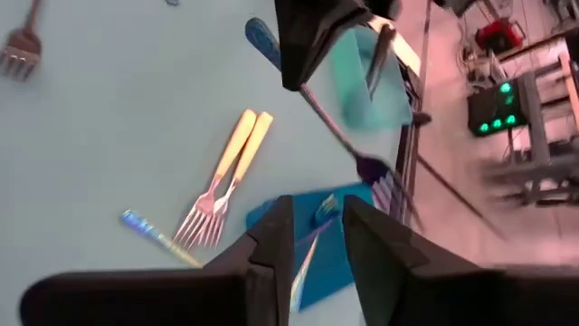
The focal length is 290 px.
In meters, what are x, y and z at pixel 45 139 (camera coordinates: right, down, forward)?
(-0.225, -0.021, 0.271)

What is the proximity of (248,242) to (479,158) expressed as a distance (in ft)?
11.690

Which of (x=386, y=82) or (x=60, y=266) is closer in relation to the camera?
(x=60, y=266)

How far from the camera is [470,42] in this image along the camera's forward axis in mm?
3583

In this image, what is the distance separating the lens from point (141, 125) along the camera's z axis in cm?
32.6

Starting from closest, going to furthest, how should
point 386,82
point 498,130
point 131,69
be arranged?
point 131,69 → point 386,82 → point 498,130

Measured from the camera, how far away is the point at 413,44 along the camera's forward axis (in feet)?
9.103

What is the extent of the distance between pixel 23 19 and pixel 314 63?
291 millimetres

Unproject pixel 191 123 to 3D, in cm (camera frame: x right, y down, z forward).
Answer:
(-11.8, -4.7, 36.2)

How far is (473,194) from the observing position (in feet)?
9.000

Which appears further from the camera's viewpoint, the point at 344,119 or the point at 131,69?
the point at 344,119

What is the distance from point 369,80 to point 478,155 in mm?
3075

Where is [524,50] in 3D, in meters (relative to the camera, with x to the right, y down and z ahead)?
(2.853, -1.335, 3.490)

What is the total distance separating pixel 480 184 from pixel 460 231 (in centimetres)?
77.3

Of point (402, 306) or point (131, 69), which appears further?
point (131, 69)

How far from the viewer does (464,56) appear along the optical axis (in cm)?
351.3

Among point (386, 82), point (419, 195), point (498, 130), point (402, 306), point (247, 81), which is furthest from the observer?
point (498, 130)

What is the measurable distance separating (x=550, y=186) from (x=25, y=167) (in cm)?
392.8

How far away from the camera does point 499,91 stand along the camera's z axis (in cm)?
301.2

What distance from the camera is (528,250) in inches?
124.40

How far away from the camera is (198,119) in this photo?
36.9 cm

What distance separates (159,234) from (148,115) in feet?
0.441

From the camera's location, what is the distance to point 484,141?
3214 mm
